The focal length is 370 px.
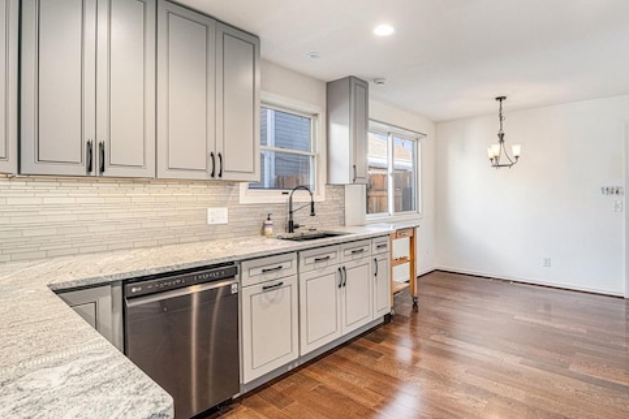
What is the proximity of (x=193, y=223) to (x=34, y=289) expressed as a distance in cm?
126

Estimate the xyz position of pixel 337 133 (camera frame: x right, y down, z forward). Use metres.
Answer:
(0.24, -0.78, 3.69)

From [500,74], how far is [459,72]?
45 cm

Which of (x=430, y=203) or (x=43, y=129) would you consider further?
(x=430, y=203)

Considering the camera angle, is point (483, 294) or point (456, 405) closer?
point (456, 405)

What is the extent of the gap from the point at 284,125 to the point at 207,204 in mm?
1174

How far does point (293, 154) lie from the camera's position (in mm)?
3573

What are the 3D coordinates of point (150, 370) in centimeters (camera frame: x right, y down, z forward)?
(-80, 78, 183)

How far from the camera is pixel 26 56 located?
1707 mm

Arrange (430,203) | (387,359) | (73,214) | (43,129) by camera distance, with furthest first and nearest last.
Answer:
(430,203), (387,359), (73,214), (43,129)

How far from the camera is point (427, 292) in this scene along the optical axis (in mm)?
4671

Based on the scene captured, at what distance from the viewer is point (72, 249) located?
2.13 m

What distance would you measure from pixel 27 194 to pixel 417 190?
4689 mm

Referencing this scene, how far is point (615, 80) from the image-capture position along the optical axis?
367 centimetres

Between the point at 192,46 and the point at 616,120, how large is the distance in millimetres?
4805

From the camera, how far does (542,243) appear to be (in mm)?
4904

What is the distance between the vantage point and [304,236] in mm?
3181

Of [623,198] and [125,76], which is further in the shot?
[623,198]

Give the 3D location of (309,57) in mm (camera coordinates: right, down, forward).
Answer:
(-42, -1301, 3089)

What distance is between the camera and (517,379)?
98.6 inches

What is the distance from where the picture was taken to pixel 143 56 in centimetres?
212

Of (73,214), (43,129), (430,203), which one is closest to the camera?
(43,129)

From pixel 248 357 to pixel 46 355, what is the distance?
1565 mm
